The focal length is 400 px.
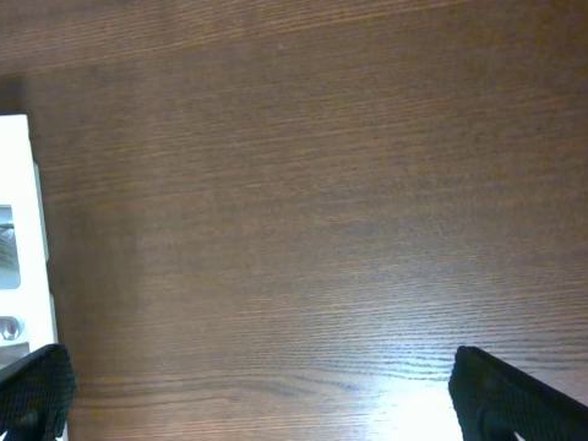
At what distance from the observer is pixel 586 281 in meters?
0.315

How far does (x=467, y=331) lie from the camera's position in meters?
0.317

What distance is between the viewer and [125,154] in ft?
0.953

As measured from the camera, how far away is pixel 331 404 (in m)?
0.322

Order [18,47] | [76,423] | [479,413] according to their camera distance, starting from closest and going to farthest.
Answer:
[479,413] < [18,47] < [76,423]

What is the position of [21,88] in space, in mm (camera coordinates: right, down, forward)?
(-207, -100, 281)

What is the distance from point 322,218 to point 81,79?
209mm

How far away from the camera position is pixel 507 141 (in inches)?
11.80

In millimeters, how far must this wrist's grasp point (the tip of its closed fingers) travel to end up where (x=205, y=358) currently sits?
240

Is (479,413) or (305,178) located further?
(305,178)

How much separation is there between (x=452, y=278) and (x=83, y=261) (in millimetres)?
285

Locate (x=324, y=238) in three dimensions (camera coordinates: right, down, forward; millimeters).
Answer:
(22, 13, 304)

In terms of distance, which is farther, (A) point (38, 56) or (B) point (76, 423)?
(B) point (76, 423)

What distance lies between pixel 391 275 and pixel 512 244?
92mm

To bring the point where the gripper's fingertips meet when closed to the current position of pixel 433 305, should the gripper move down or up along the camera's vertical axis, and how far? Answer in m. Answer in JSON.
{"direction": "down", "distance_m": 0.030}

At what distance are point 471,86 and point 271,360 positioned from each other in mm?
253

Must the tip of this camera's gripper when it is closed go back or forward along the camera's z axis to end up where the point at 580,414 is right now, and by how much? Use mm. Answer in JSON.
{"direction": "back", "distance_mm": 28}

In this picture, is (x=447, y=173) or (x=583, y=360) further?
(x=583, y=360)

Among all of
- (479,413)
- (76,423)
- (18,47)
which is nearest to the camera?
(479,413)

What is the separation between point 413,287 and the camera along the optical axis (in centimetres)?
31.1

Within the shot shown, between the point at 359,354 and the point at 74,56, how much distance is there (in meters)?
0.314

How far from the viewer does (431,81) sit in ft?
0.959

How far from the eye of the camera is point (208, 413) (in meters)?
0.319

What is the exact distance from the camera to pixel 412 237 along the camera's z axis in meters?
0.306

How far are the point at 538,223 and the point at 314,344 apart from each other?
0.189 m

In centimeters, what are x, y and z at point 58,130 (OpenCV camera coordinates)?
(-18.0, -6.9, 28.6)

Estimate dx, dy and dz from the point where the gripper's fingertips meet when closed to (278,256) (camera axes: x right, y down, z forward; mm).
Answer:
(-3, -7, 210)
